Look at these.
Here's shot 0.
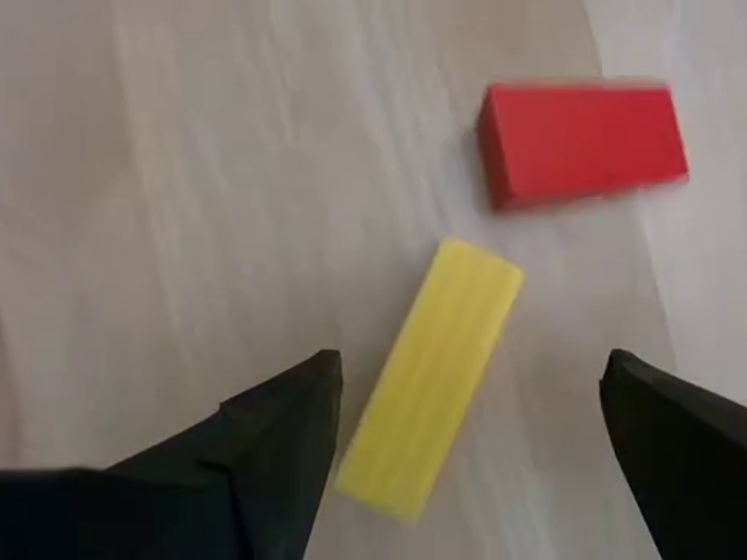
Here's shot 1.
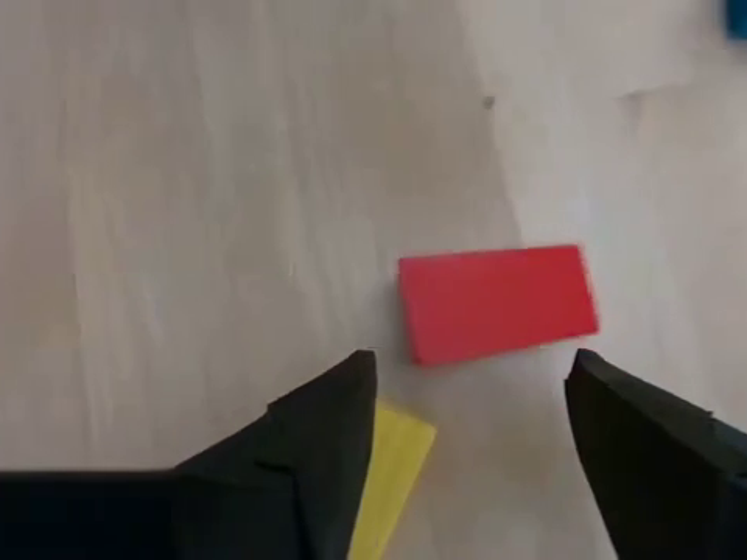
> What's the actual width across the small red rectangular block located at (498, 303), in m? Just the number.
0.030
